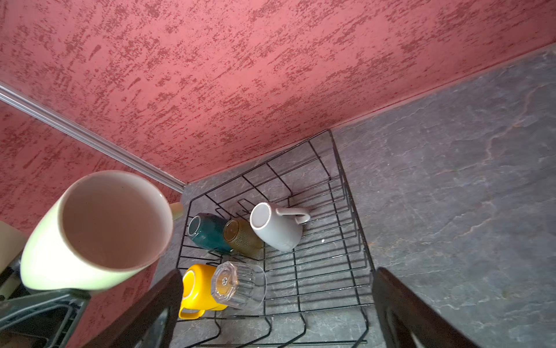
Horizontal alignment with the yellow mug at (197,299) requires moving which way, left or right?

left

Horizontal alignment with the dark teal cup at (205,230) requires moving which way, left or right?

left

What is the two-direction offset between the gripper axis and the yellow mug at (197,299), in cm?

left by 15.7, then down by 30.5

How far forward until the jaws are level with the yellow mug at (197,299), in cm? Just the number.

18.0

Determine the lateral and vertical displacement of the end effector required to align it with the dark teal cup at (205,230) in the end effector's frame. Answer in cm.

left by 16.6, then down by 23.6

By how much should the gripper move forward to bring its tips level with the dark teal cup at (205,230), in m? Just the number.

0.290

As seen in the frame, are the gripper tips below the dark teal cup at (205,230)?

yes

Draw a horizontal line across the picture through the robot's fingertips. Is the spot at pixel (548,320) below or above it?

below

